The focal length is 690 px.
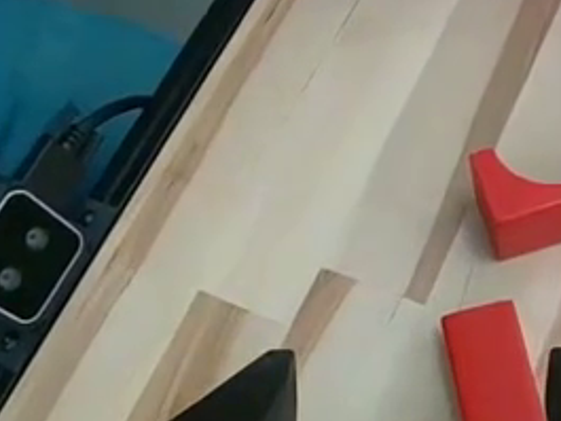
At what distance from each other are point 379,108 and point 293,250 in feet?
0.235

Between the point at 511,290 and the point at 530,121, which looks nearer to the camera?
the point at 511,290

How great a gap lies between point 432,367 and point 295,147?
0.114 metres

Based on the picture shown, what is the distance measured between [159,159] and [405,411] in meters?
0.160

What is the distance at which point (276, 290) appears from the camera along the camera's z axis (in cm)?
26.4

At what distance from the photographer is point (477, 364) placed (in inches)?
8.23

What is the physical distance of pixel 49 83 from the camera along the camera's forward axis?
2.249ft

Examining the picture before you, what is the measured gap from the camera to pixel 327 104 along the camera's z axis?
0.984 ft

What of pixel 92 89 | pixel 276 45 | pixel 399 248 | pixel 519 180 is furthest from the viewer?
pixel 92 89

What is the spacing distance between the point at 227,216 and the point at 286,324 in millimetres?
57

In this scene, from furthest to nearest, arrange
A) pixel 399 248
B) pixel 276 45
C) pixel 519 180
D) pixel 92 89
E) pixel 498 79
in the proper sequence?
1. pixel 92 89
2. pixel 276 45
3. pixel 498 79
4. pixel 399 248
5. pixel 519 180

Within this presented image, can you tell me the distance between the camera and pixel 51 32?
0.722 metres

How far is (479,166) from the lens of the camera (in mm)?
227

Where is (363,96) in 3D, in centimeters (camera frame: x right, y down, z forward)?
(3.6, -4.8, 29.6)

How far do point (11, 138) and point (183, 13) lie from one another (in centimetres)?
101.8

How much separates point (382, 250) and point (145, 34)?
53.0 cm

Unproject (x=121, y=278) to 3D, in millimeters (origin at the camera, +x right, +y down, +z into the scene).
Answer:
(-65, 29, 291)

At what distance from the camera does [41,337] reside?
29.0cm

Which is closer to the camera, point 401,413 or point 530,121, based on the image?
point 401,413

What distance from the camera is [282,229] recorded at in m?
0.277

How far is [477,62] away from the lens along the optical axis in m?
0.285

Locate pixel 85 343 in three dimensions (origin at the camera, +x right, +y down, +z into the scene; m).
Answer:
(-0.077, 0.054, 0.281)
